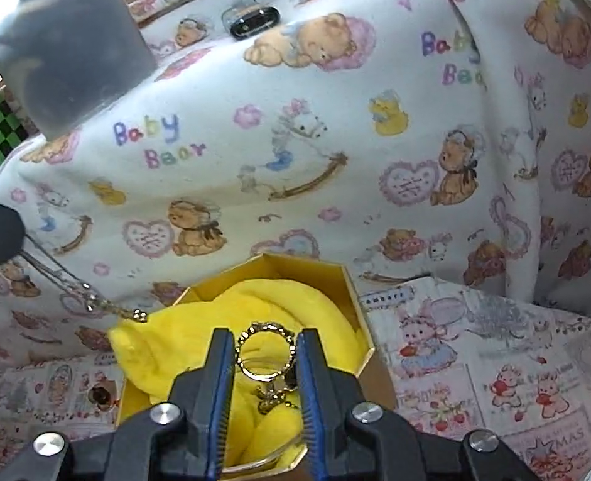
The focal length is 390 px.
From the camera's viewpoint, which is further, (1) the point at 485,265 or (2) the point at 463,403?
(1) the point at 485,265

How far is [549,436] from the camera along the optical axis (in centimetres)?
12.4

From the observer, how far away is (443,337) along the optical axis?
177 millimetres

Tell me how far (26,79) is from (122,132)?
68 mm

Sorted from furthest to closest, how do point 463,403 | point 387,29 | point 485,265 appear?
point 485,265, point 463,403, point 387,29

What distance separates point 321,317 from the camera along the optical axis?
16.1 centimetres

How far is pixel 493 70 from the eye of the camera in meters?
0.13

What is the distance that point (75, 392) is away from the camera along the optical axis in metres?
0.22

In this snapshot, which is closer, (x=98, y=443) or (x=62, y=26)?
(x=98, y=443)

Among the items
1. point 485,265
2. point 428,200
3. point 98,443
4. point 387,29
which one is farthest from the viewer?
point 485,265

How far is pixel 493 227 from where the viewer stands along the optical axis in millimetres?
192

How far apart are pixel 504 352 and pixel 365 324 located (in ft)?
0.28

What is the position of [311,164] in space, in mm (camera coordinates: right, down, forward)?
(7, -31, 158)

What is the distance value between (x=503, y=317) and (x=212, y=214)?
15.7cm

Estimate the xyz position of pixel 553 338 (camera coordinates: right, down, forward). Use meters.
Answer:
(0.135, 0.050, 0.163)

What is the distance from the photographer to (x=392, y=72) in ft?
0.45

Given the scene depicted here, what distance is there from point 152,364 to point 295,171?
112 mm

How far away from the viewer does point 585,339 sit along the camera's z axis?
153mm

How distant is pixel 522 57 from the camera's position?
0.411ft

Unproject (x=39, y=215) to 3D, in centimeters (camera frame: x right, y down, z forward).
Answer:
(-13.7, -1.4, 17.3)

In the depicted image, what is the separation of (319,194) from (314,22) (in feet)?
0.25

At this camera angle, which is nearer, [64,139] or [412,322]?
[64,139]

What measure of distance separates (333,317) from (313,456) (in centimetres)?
8.7
